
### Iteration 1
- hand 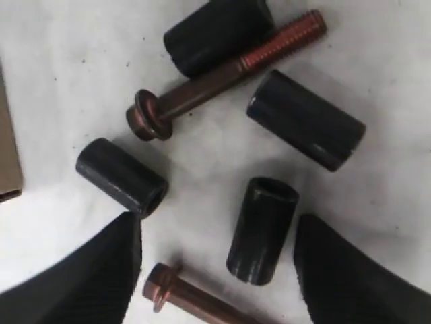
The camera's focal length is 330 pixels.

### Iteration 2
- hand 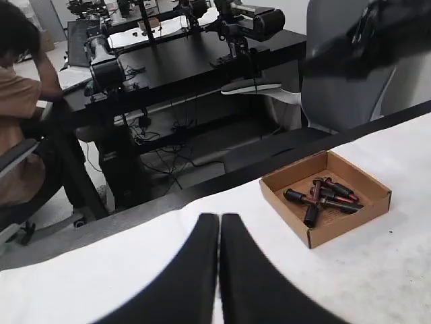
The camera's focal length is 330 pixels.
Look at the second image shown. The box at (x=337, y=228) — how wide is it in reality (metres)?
Roughly 0.159 m.
